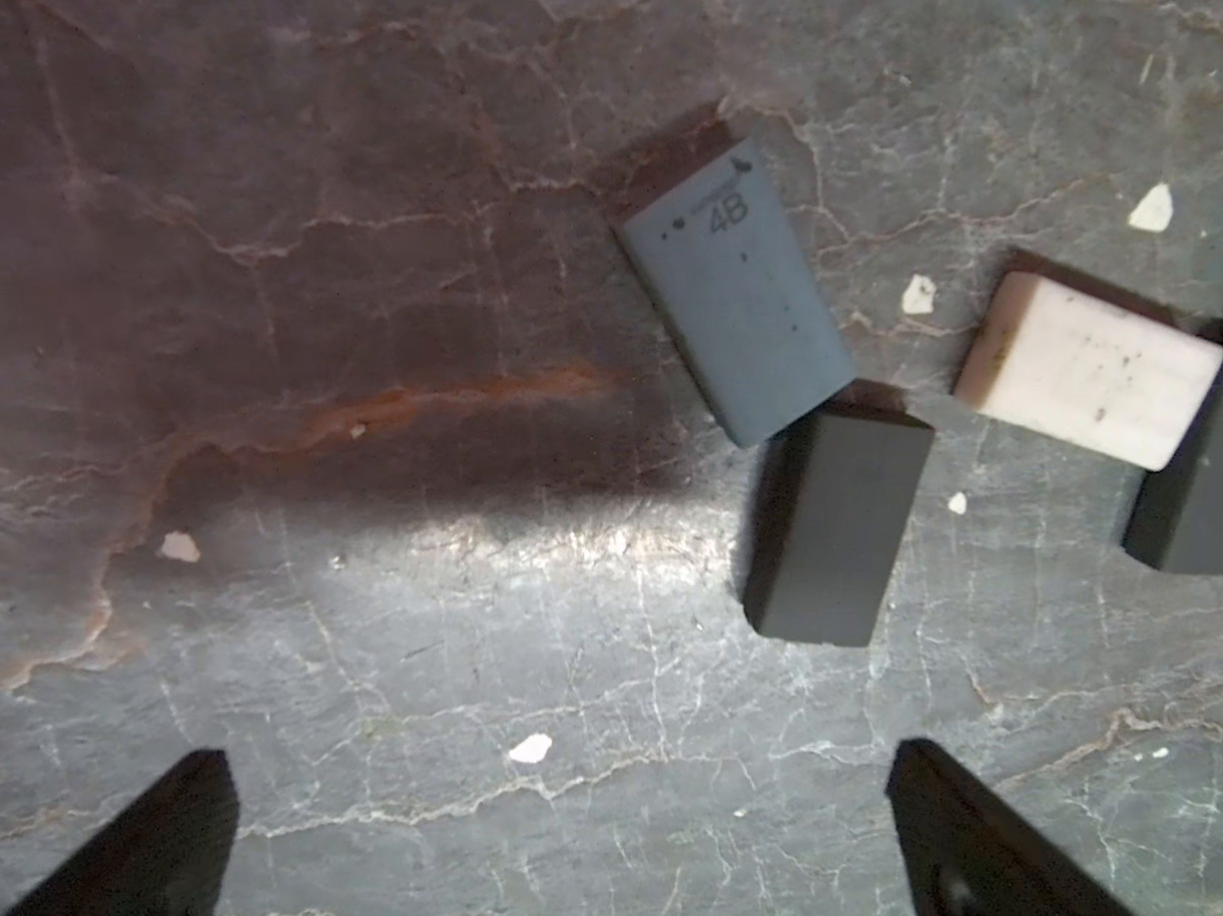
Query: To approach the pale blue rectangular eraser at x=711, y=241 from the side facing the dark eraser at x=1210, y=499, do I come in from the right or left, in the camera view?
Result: right
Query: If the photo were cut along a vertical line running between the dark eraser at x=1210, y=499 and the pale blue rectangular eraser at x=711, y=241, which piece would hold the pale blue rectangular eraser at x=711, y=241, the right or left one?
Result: left
